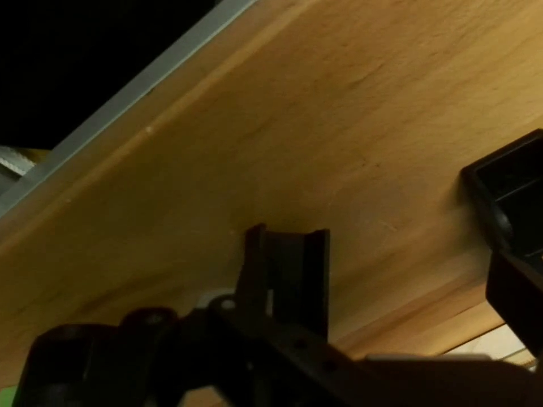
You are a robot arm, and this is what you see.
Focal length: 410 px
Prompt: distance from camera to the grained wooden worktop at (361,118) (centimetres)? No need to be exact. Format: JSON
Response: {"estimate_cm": 18}

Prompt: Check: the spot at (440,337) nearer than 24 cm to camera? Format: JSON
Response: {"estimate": false}

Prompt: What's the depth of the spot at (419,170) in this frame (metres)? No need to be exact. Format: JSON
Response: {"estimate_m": 0.21}

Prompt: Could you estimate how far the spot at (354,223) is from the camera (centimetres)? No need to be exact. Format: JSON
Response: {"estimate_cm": 23}

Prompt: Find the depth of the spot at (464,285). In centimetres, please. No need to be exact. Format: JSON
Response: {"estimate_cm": 28}

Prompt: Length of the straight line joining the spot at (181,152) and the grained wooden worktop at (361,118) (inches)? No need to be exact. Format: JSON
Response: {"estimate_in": 3}

